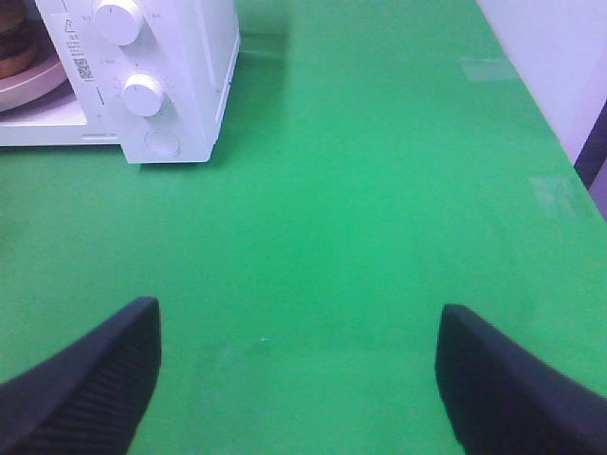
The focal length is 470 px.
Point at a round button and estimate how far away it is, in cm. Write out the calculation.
Position in the image: (119, 18)
Endpoints: (94, 22), (143, 22)
Size in pixels = 143 - 94 = 49 px
Actual size ≈ 3.9 cm
Distance from the camera = focal length × actual size / size in pixels = 470 × 3.9 / 49 = 37.4 cm
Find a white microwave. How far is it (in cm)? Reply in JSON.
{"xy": [129, 73], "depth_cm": 44.1}
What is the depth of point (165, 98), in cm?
46.0
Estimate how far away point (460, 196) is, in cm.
48.9
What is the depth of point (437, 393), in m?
0.351
